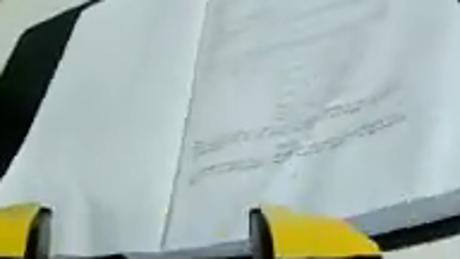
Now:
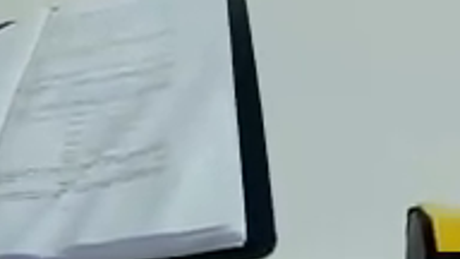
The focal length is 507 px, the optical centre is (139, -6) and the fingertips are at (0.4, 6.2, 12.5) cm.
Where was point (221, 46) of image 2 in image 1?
out of view
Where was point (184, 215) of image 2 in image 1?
[449, 169]
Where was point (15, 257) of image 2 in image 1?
[237, 243]
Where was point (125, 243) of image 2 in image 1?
[380, 211]
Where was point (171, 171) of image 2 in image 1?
[419, 116]
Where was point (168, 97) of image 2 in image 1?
[391, 27]
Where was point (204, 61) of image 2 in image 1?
out of view
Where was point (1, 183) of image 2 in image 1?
[204, 154]
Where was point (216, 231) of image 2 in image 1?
out of view
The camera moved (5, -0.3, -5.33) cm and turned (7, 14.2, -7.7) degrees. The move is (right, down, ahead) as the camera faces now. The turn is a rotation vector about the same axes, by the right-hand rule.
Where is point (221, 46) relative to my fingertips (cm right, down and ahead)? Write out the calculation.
Same point in image 1: out of view, so can't triangulate
Depth by eye ≈ 37.3 cm
Right of the camera = (x - centre x) · depth / focal length = (221 - 139) · 37.3 / 507 = 6.0 cm
Down from the camera = (y - centre y) · depth / focal length = (46 - (-6)) · 37.3 / 507 = 3.8 cm
From the fingertips = (right, down, depth) - fingertips = (6.0, 3.8, 37.3) - (0.4, 6.2, 12.5) = (5.6, -2.4, 24.8) cm
Between the fingers? no
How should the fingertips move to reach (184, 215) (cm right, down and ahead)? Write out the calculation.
Same point in image 1: (449, 169)
Lens distortion: too large to triangulate
Depth by eye ≈ 25.1 cm
Right of the camera ≈ 2.4 cm
Down from the camera ≈ 11.8 cm
From the fingertips = (right, down, depth) - fingertips = (2.4, 11.8, 25.1) - (0.4, 6.2, 12.5) = (2.0, 5.6, 12.6) cm
Between the fingers? no
